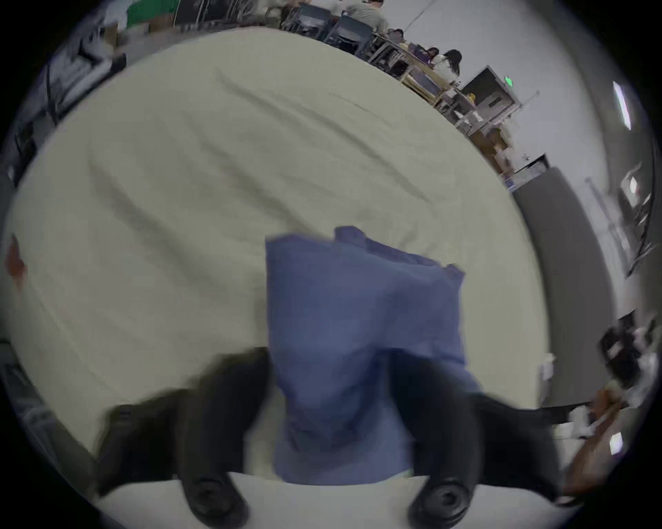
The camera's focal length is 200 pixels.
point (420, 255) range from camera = 235 millimetres
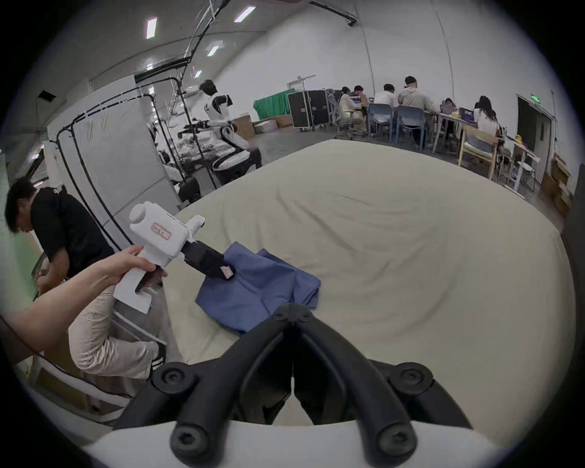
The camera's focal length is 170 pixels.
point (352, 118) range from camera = 2945 millimetres
